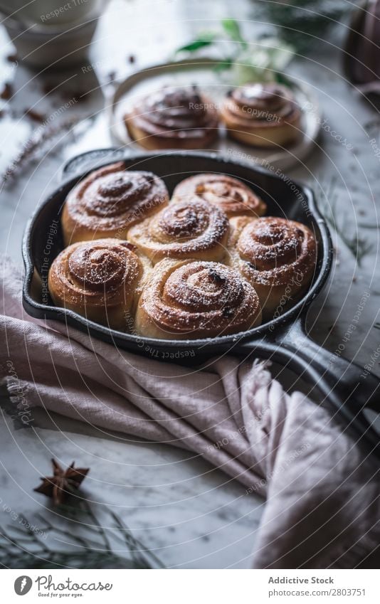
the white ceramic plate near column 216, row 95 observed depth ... 0.86m
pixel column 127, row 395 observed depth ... 0.56m
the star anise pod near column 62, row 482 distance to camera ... 0.53m
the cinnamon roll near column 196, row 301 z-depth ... 0.55m
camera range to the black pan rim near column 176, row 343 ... 0.53m
